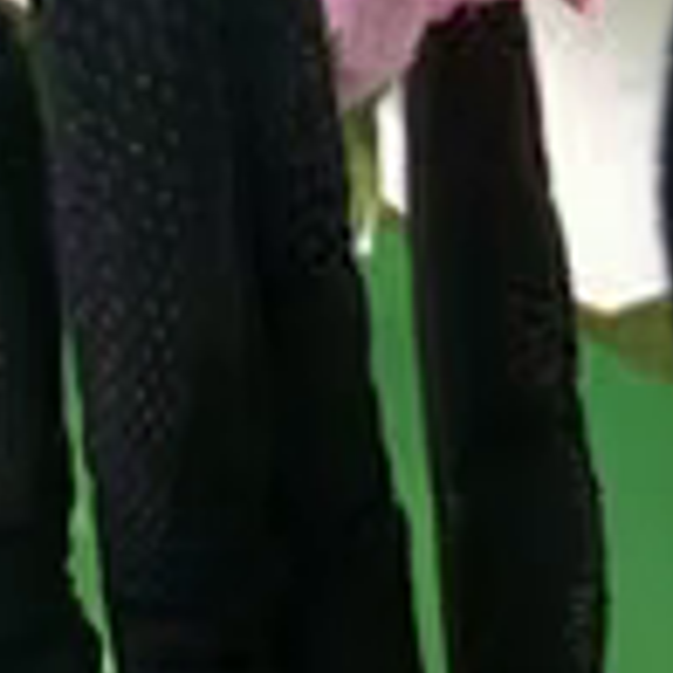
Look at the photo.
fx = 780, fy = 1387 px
1. From where this photo was taken, how far away is the spot at [642, 621], in centimetres? Return JSON.
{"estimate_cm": 117.5}
2. The spot at [621, 436] is how far from the camera, in centimetres? Return JSON.
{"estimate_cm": 119.1}
3. Estimate the distance from the camera to the spot at [648, 497]. I need it in centimetres. Return JSON.
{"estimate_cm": 118.6}
4. Measure the straight-line distance from the spot at [642, 621] to the spot at [648, 497]. I need it in centimetres. Return JSON.
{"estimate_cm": 10.4}
5. I'd like the distance from the camera to the spot at [669, 628]. I need it in centimetres. Return JSON.
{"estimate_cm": 117.7}
